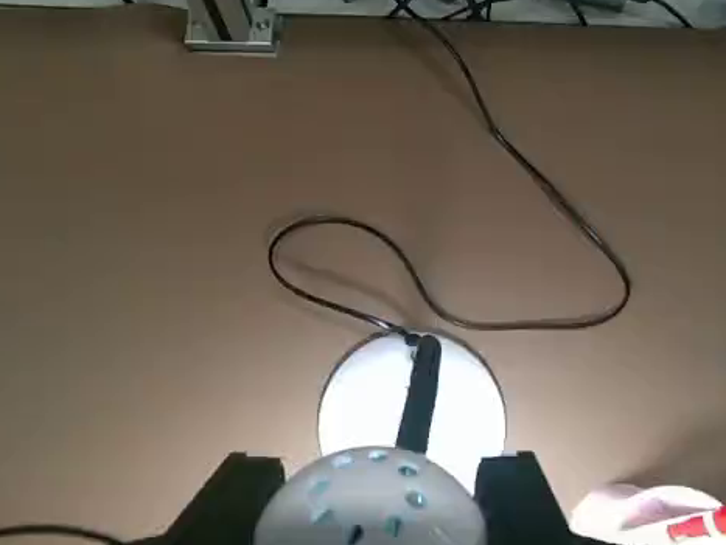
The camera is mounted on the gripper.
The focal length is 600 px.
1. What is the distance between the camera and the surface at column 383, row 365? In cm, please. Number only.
45.1
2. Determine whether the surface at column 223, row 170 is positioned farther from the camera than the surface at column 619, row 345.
yep
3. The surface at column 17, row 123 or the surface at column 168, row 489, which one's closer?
surface at column 168, row 489
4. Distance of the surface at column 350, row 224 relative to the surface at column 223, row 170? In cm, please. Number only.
12.0
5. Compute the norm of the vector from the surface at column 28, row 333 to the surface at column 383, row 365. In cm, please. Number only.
28.1
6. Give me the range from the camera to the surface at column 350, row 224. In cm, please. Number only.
50.0
